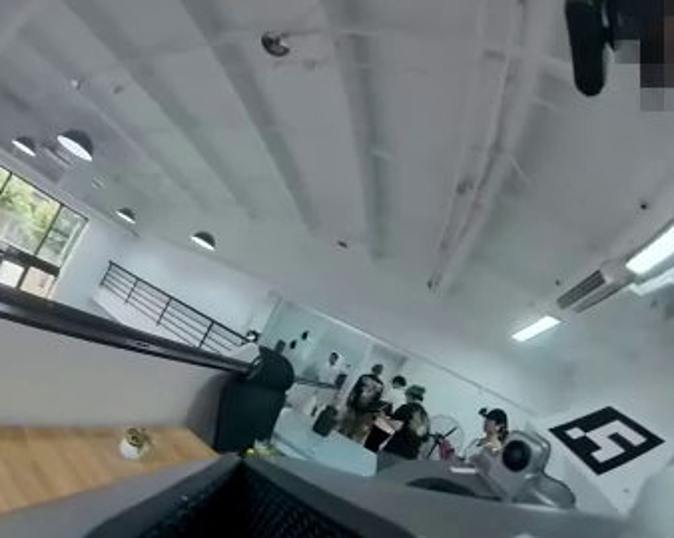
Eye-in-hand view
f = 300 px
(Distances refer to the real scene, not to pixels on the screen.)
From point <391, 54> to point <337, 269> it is 13.6 feet.
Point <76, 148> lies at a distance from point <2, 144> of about 12.0 feet.
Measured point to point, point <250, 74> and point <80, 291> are 20.1 feet apart.
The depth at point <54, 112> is 13.3 feet.
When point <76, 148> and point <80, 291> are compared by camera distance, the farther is point <80, 291>.
